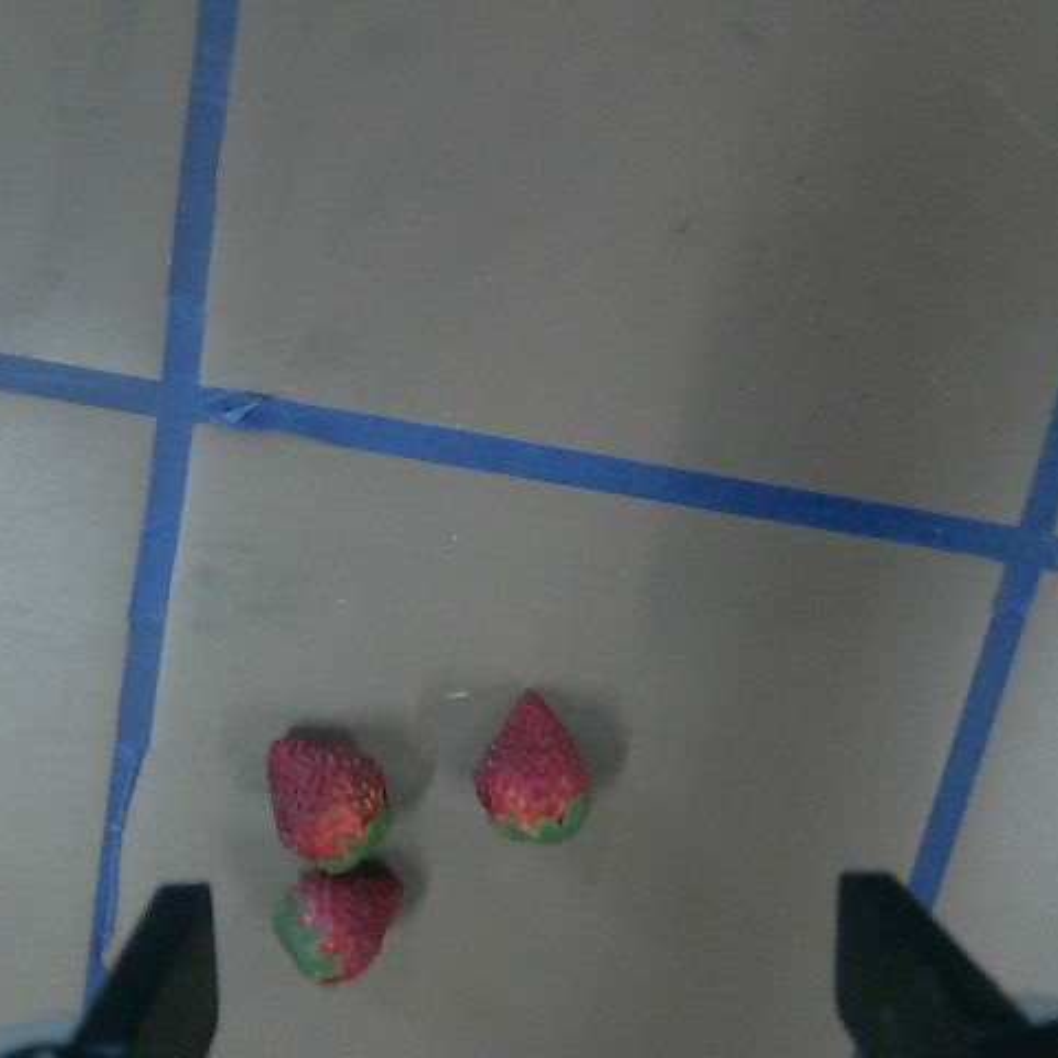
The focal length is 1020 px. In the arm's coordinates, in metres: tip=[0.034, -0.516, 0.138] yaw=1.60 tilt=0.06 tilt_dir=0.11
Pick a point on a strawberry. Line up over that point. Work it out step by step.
Strawberry: pixel (530, 776)
Going straight down, the gripper lands at: (486, 658)
Offset right in the image ~ 0.010 m
Offset up in the image ~ -0.025 m
Image right, in the arm's axes = (cos(yaw), sin(yaw)) = (cos(1.60), sin(1.60)) = (-0.029, 1.000)
Image up, in the arm's axes = (-sin(yaw), cos(yaw)) = (-1.000, -0.029)
Move = offset right * image right + offset up * image up = 0.010 * (-0.029, 1.000) + (-0.025) * (-1.000, -0.029) = (0.025, 0.011) m
Goal = tip + move = (0.034, -0.516) + (0.025, 0.011) = (0.059, -0.505) m
Length of the move = sqrt(0.025**2 + 0.011**2) = 0.027 m
Already lined up (within 0.02 m)? 0.027 >= 0.02, so no
